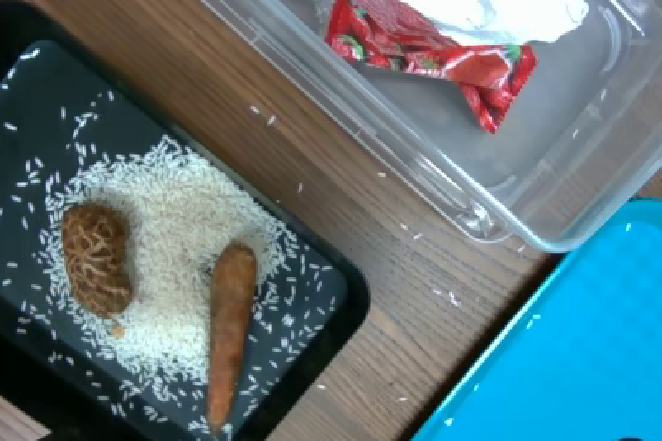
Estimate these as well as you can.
1. Let's figure out how wide the brown food chunk located at (93,225) is.
1.3 inches
2. I'm curious how long the brown food chunk located at (93,225) is.
2.6 inches
3. Estimate depth: the brown food chunk located at (93,225).
12.2 inches
4. What's the distance between the brown food chunk located at (93,225) and the rice located at (189,210)?
2.2 inches
